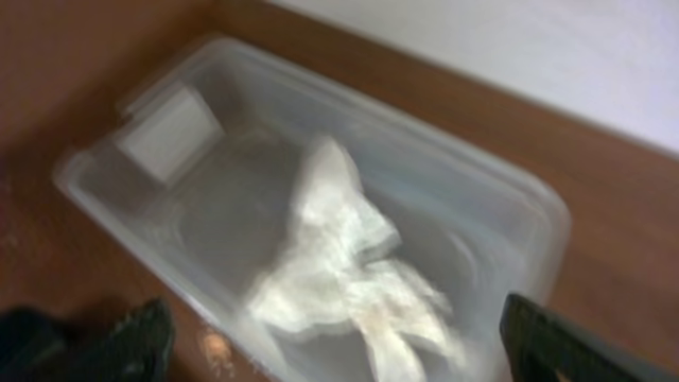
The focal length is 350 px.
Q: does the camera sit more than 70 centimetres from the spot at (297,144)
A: Nope.
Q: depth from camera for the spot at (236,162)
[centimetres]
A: 38.4 centimetres.
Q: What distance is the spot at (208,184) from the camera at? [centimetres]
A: 37.3 centimetres.
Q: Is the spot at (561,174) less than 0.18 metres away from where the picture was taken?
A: Nope.
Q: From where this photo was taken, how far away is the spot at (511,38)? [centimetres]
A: 34.7 centimetres.
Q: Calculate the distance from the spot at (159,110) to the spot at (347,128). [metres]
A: 0.166 metres.
